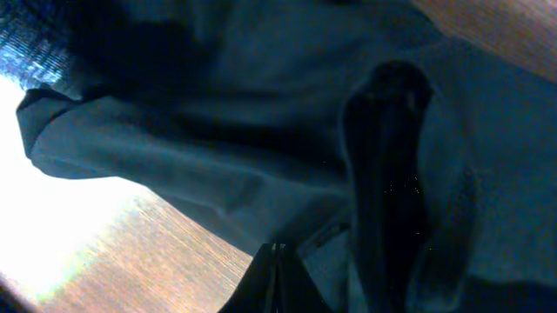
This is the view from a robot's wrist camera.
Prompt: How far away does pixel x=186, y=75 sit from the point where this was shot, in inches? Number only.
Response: 5.5

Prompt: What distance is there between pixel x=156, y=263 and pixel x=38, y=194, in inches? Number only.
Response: 4.5

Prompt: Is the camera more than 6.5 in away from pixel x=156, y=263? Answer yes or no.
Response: yes

